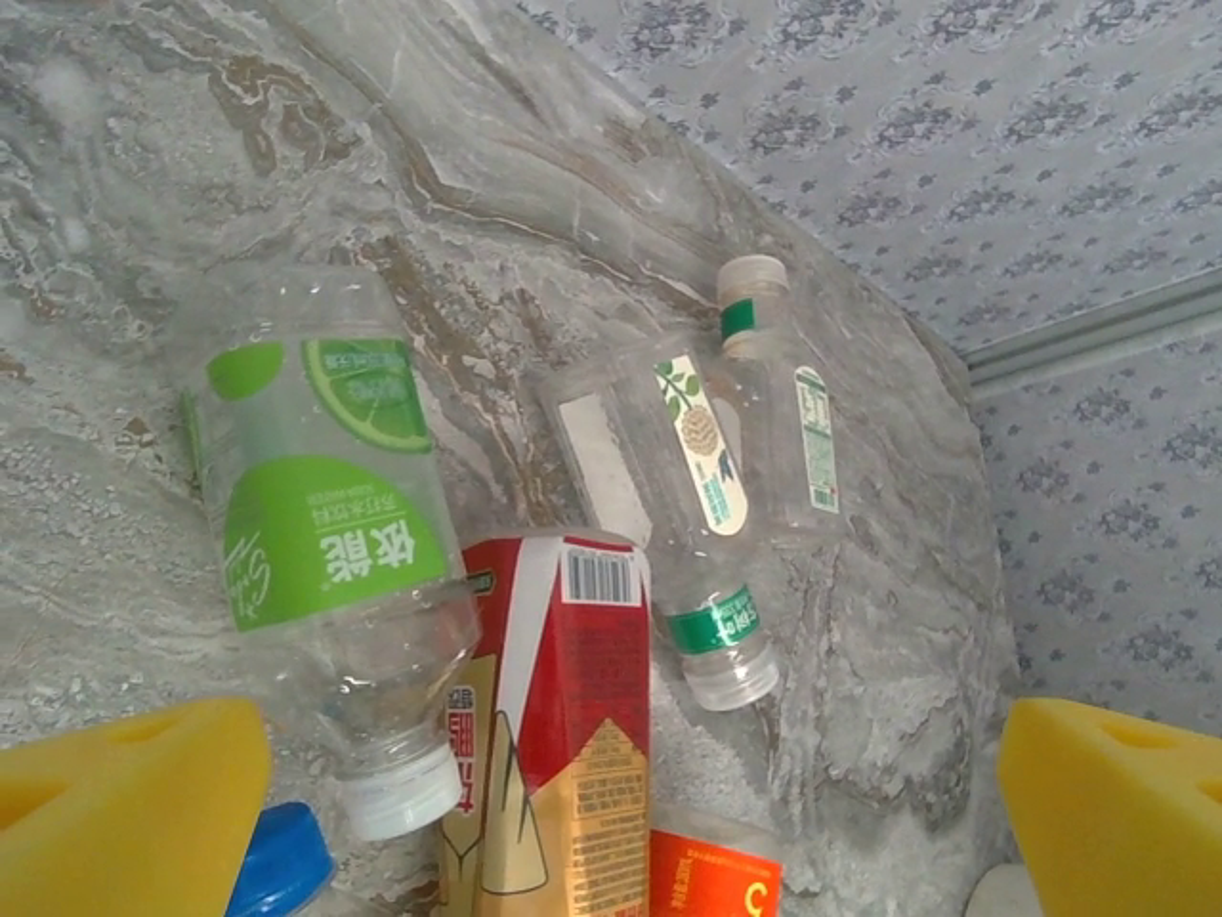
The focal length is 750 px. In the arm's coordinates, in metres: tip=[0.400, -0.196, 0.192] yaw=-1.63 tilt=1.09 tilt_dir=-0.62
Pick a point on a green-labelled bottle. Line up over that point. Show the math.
Green-labelled bottle: at (321, 507)
Spot straight below the gripper: (184, 758)
Error right in the image ≈ 0.003 m
Error up in the image ≈ 0.060 m
Image right, in the arm's axes = (cos(yaw), sin(yaw)) = (cos(-1.63), sin(-1.63)) = (-0.059, -0.998)
Image up, in the arm's axes = (-sin(yaw), cos(yaw)) = (0.998, -0.059)
Move = error right × image right + error up × image up = 0.003 × (-0.059, -0.998) + 0.060 × (0.998, -0.059) = (0.060, -0.007) m
New position = tip + move = (0.400, -0.196) + (0.060, -0.007) = (0.460, -0.203) m
Distance to move = √(0.060² + (-0.007)²) = 0.060 m
Lined up already (within 0.02 m)? 0.060 ≥ 0.02, so no
